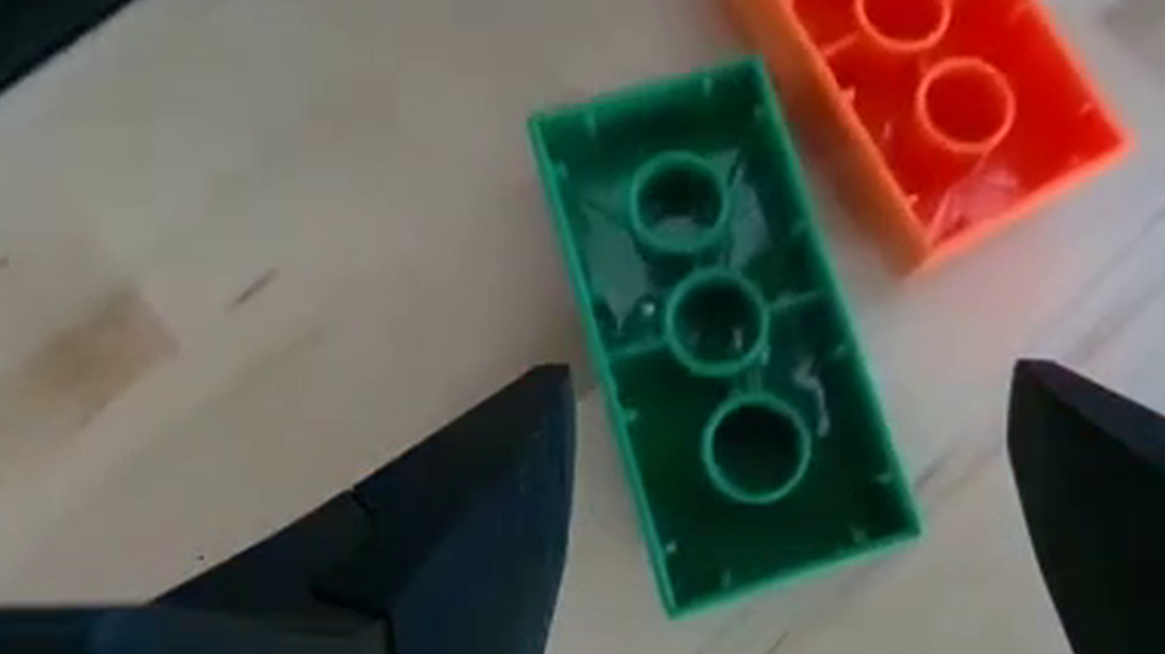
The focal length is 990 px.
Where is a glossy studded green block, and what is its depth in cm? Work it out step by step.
Location: (768, 485)
Opposite edges: (649, 87), (795, 576)
Span in the image = √((795 − 649)² + (576 − 87)²) = 510 px
Real span ≈ 6.5 cm
Distance from the camera = focal length × real span / span in the image = 990 × 6.5 / 510 = 12.6 cm
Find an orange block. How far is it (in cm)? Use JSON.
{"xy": [929, 74], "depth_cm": 13.1}
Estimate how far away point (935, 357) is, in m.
0.15
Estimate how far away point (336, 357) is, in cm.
14.4
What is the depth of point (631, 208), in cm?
13.1
